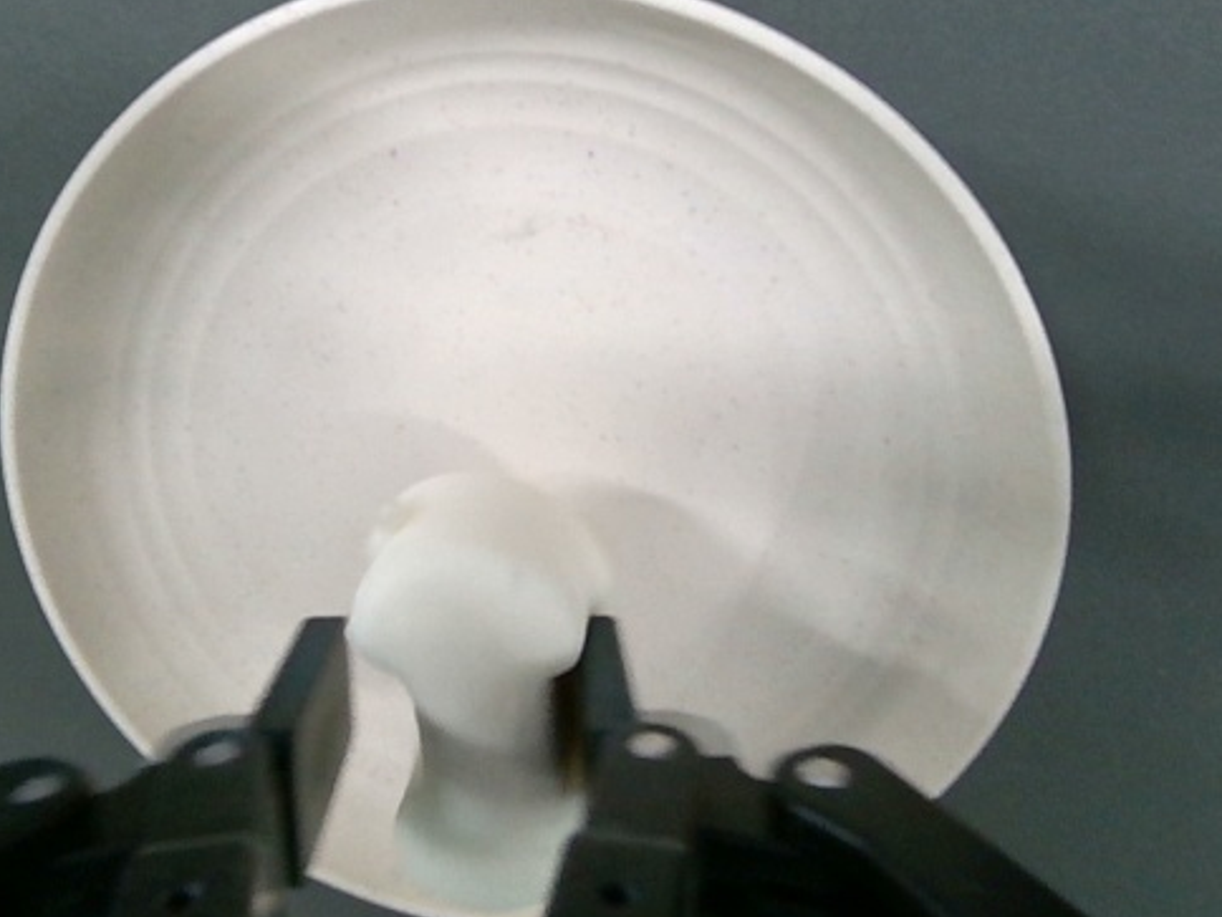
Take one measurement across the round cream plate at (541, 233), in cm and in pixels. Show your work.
Physical size ~ 19.0 cm
Edges: (7, 342), (1059, 393)
Apparent size = sqrt((1059 - 7)**2 + (393 - 342)**2) = 1053 px
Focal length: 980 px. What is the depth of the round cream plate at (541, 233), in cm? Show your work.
Depth = focal length * physical size / apparent size = 980 * 19.0 / 1053 = 17.7 cm
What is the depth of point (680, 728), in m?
0.122
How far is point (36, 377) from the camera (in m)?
0.191
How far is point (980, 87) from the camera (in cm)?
17.2
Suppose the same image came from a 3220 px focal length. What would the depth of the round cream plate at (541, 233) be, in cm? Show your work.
Depth = focal length * physical size / apparent size = 3220 * 19.0 / 1053 = 58.1 cm
